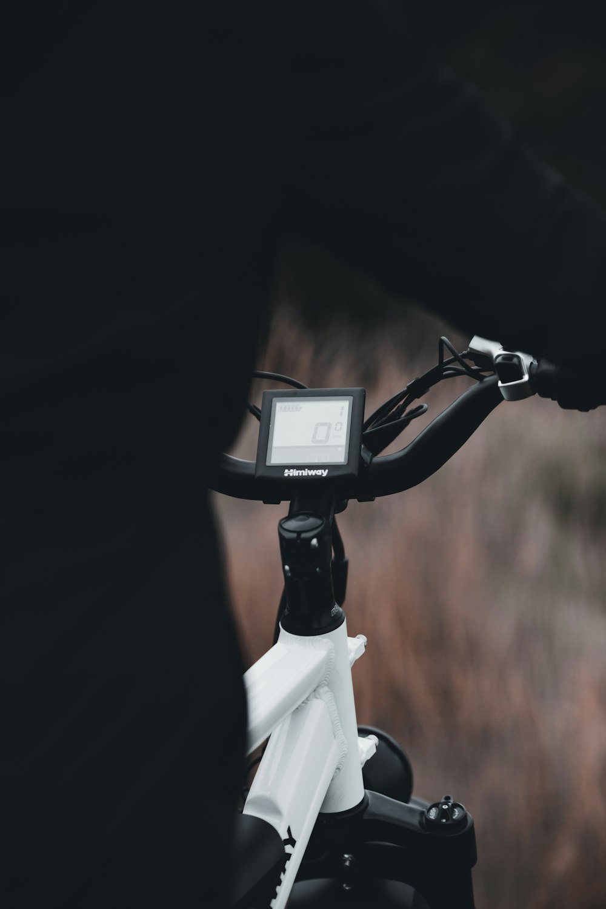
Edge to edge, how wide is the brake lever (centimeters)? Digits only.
2.5
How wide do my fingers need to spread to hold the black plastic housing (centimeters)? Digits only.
9.7
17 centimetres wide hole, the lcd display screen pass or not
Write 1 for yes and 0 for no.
1
